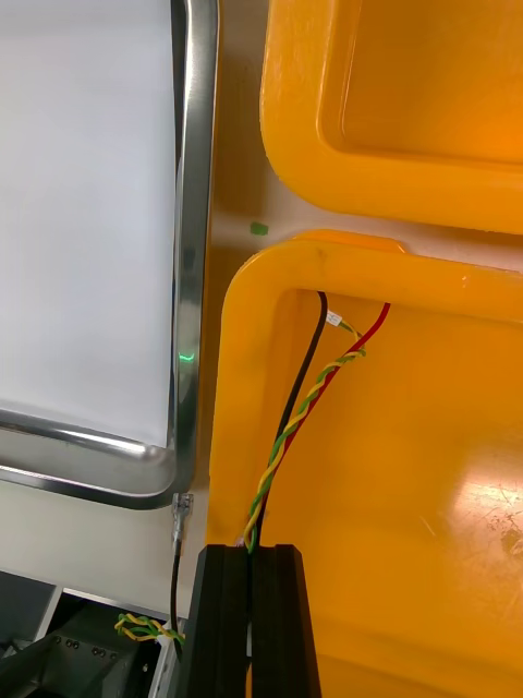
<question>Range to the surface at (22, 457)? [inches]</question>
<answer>~9.5 inches</answer>
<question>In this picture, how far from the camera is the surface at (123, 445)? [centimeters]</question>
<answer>~24.9 centimeters</answer>
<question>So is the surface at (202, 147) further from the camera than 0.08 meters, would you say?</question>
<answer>yes</answer>
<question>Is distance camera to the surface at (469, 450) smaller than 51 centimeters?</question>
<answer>yes</answer>
